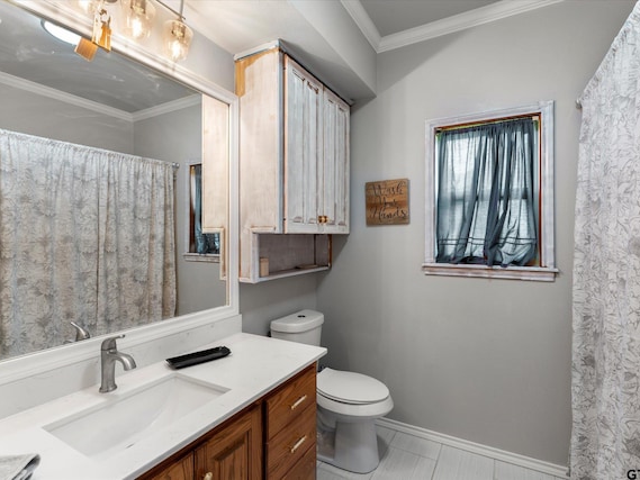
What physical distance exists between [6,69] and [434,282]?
227cm

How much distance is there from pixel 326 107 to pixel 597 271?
5.68 ft

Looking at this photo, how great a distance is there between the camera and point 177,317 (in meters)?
1.49

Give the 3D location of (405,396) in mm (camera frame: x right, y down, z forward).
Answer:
(611, 1116, 2258)

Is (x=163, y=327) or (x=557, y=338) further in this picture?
(x=557, y=338)

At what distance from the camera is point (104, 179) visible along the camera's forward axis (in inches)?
49.7

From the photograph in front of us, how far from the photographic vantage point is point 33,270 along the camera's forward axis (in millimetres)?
1067

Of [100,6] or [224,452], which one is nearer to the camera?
[224,452]

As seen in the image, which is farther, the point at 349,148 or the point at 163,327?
the point at 349,148

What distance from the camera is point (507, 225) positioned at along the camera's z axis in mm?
1949

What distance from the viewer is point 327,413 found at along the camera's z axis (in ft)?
6.14

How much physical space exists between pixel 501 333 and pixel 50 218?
2.33 m

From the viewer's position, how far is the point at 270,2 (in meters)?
1.40

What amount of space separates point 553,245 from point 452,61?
1335mm

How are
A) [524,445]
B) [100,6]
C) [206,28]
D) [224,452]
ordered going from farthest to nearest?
[524,445] > [206,28] > [100,6] > [224,452]

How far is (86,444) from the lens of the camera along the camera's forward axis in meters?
1.00

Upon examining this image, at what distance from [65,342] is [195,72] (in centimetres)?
131

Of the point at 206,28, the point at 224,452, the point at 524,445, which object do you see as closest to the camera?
the point at 224,452

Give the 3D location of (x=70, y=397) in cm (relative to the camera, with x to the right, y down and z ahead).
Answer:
(-85, 54, 109)

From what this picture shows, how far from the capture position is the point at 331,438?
6.96ft

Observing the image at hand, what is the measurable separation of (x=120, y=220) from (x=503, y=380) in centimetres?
228

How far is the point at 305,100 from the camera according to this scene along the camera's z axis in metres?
1.87

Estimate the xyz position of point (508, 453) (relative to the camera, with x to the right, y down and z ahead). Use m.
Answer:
(1.17, 1.32, 1.95)
